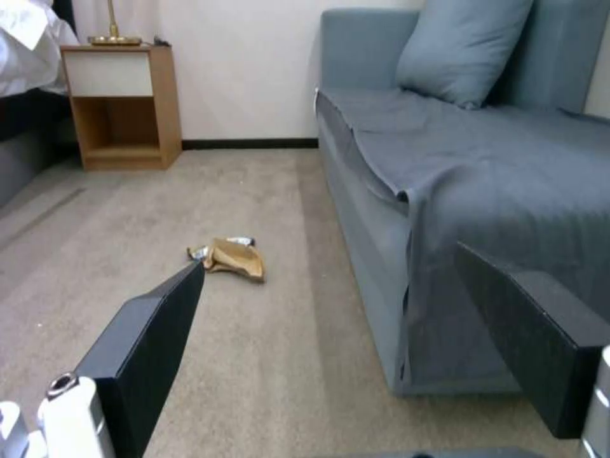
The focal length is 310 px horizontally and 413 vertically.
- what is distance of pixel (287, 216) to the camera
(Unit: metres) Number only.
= 1.16
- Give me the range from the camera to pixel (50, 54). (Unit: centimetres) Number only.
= 127
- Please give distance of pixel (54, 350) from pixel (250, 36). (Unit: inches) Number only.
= 58
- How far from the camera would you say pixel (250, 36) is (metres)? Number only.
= 1.72
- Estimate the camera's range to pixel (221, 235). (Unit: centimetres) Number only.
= 104
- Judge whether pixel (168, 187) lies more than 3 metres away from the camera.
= No.
